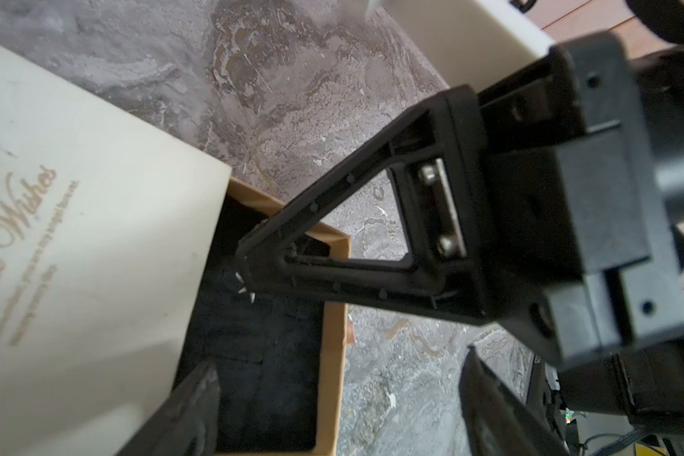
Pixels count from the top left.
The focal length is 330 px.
Q: how far should the hand go to the side and up or down to be in front of the cream cardboard jewelry box at (49, 209)
Reply in plain English.
A: Relative to where the gripper currently aims, the cream cardboard jewelry box at (49, 209) lies 76 millimeters left and 43 millimeters up.
